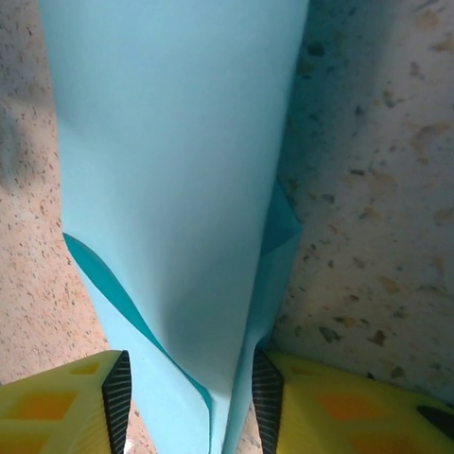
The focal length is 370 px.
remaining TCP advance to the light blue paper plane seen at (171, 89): 21 mm.
